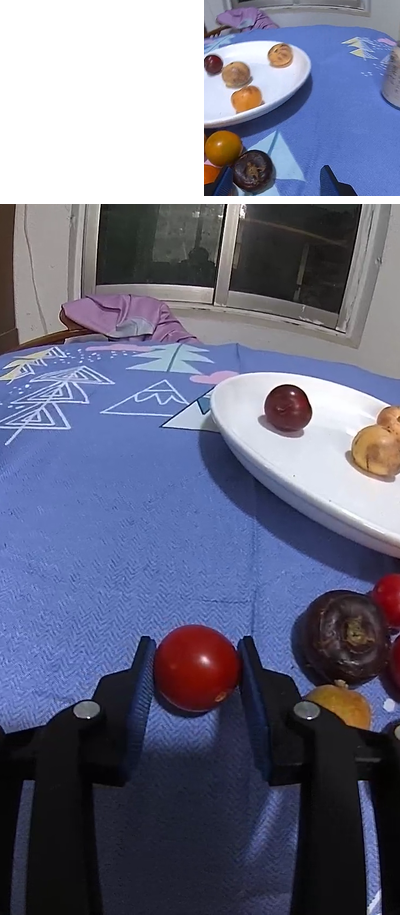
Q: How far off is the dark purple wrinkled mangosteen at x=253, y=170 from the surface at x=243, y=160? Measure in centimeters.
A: 1.4cm.
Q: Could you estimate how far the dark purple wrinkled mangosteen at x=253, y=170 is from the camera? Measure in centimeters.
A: 13.3cm.
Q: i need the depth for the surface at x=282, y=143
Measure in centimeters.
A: 18.1cm.
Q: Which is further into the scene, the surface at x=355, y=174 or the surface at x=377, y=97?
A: The surface at x=377, y=97.
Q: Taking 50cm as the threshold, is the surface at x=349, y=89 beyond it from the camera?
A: No.
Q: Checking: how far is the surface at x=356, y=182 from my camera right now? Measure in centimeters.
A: 14.3cm.
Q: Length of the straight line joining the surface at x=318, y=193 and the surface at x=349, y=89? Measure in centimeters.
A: 17.3cm.
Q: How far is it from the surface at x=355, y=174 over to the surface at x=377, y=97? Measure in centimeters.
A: 14.5cm.
